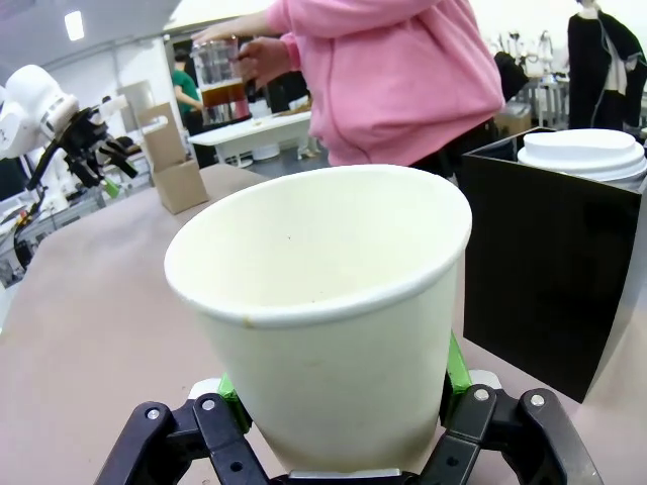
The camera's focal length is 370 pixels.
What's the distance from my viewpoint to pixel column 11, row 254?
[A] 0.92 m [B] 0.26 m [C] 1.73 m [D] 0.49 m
C
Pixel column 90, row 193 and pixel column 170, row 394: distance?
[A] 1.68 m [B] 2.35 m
B
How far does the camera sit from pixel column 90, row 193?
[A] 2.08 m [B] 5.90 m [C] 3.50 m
A
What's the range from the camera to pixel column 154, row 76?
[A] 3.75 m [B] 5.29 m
B
